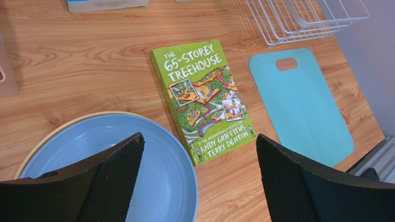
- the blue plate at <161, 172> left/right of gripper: left
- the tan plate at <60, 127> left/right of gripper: left
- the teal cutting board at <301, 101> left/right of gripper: right
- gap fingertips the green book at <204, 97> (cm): 19.1
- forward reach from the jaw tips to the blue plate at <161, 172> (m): 0.035
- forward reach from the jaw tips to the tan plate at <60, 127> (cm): 5.3
